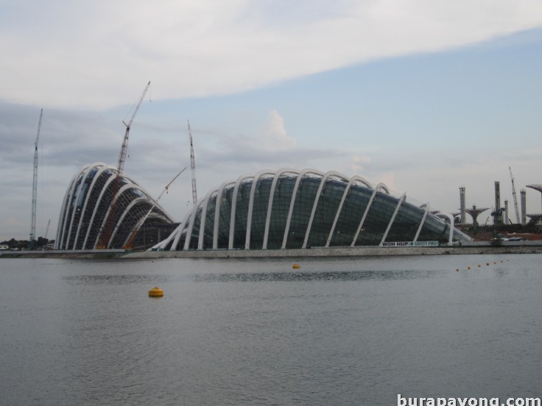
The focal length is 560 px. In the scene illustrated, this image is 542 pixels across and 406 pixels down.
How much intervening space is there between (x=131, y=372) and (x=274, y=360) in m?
6.50

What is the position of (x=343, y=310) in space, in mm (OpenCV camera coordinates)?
(5190, 7691, 40385)

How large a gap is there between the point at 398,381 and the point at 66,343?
19.1 m

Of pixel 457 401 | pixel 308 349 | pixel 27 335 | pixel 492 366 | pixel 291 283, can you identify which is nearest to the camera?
pixel 457 401

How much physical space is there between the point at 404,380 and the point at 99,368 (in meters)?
13.6

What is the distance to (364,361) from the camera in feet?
83.2

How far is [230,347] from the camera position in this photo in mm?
29283

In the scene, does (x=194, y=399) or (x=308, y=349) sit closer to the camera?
(x=194, y=399)

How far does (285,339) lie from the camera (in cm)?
3078

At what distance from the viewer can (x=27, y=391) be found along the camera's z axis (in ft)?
73.6

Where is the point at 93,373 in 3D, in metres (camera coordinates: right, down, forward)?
(-7.91, 7.63, 25.03)

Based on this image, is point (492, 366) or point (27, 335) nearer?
point (492, 366)

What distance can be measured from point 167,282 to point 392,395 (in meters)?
50.4

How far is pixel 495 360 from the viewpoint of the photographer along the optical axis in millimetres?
24464

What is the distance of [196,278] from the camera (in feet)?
236

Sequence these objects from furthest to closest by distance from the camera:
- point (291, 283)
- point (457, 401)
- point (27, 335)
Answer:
point (291, 283) > point (27, 335) > point (457, 401)

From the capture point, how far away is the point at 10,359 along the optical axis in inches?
1088

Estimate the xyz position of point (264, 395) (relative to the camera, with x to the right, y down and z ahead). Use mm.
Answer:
(-266, 7269, 21231)

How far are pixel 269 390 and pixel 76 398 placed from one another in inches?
294

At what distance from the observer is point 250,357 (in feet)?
88.5

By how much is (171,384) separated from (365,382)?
785 centimetres

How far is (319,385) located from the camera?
22092 millimetres
